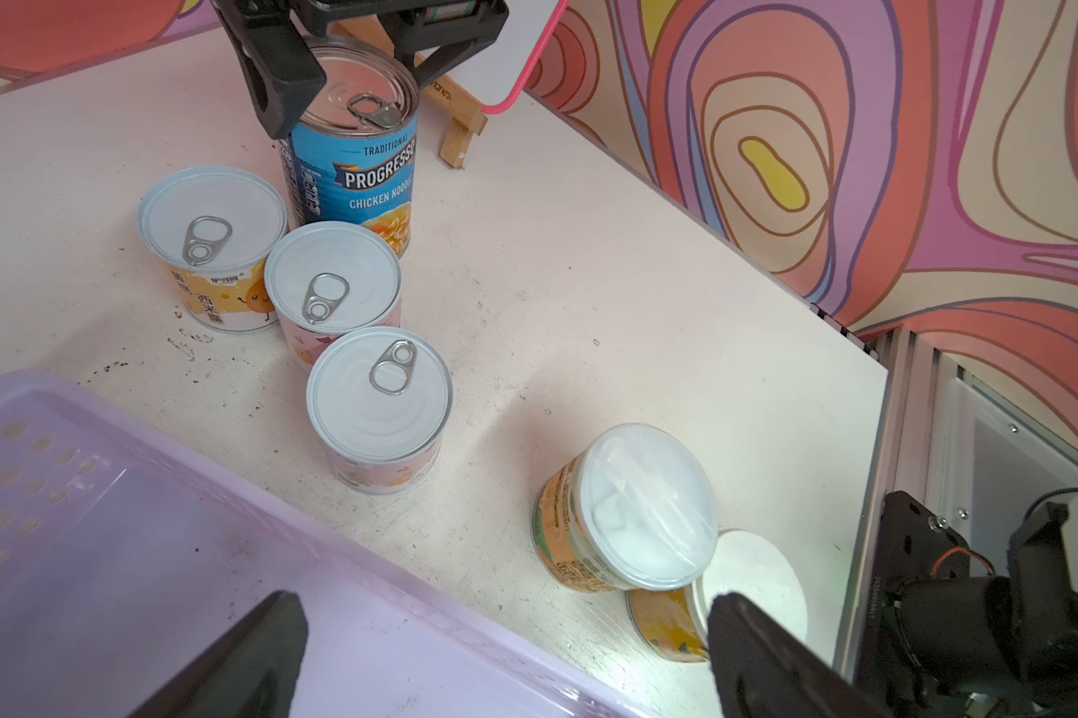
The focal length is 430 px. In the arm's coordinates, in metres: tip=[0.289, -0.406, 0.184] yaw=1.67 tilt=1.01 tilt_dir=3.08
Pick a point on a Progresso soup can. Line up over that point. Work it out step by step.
Progresso soup can: at (347, 149)
Spot straight below the gripper: (431, 629)
Offset right in the image ≈ -0.076 m
Offset up in the image ≈ 0.219 m
Image right, in the arm's axes = (cos(yaw), sin(yaw)) = (cos(1.67), sin(1.67)) = (-0.099, 0.995)
Image up, in the arm's axes = (-sin(yaw), cos(yaw)) = (-0.995, -0.099)
Move = offset right × image right + offset up × image up = -0.076 × (-0.099, 0.995) + 0.219 × (-0.995, -0.099) = (-0.210, -0.097) m
Target = tip + move = (0.289, -0.406) + (-0.210, -0.097) = (0.079, -0.503) m
Distance to move = √((-0.210)² + (-0.097)²) = 0.231 m
Lined up before the move (within 0.02 m)? 0.231 ≥ 0.02, so no
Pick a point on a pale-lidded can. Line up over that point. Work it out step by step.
Pale-lidded can: at (211, 216)
Spot straight below the gripper: (431, 629)
Offset right in the image ≈ -0.149 m
Offset up in the image ≈ 0.194 m
Image right, in the arm's axes = (cos(yaw), sin(yaw)) = (cos(1.67), sin(1.67)) = (-0.099, 0.995)
Image up, in the arm's axes = (-sin(yaw), cos(yaw)) = (-0.995, -0.099)
Move = offset right × image right + offset up × image up = -0.149 × (-0.099, 0.995) + 0.194 × (-0.995, -0.099) = (-0.178, -0.167) m
Target = tip + move = (0.289, -0.406) + (-0.178, -0.167) = (0.111, -0.573) m
Distance to move = √((-0.178)² + (-0.167)²) = 0.244 m
Lined up before the move (within 0.02 m)? 0.244 ≥ 0.02, so no
